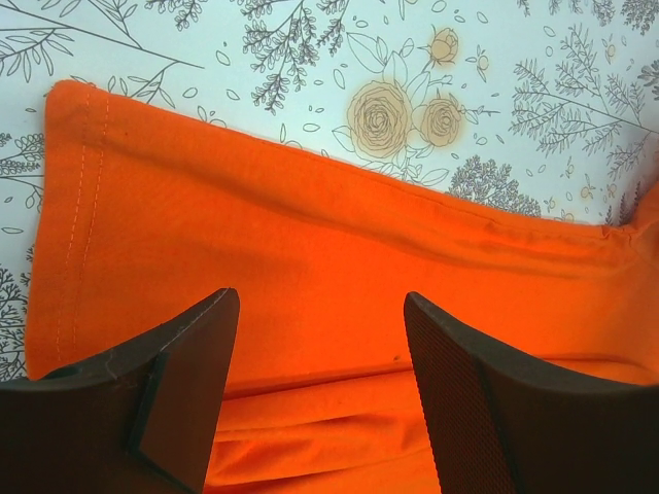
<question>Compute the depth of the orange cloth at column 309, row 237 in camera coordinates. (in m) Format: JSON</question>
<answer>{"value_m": 0.204}</answer>
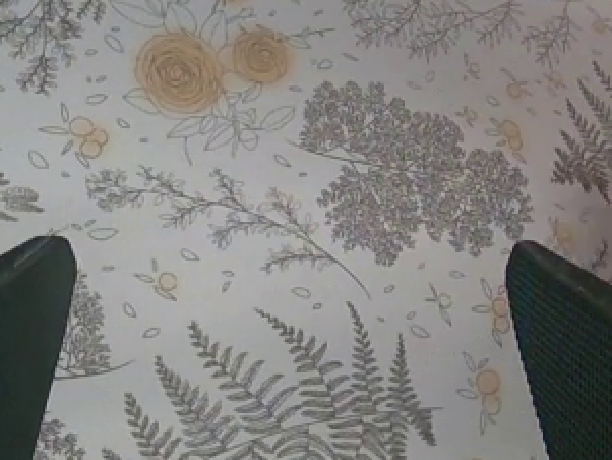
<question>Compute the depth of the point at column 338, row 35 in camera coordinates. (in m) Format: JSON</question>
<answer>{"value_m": 0.387}</answer>
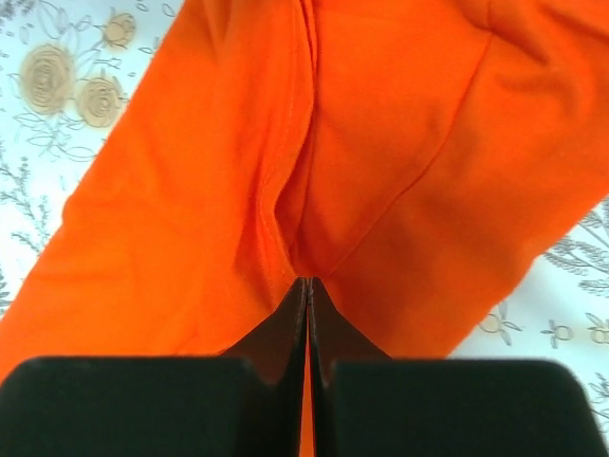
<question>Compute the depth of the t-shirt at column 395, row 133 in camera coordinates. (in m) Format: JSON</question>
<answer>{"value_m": 0.164}</answer>
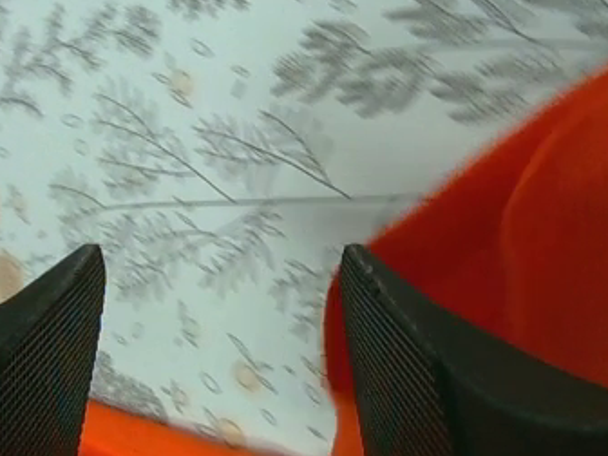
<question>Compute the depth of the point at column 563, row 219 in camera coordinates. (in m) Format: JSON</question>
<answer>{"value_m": 0.154}</answer>
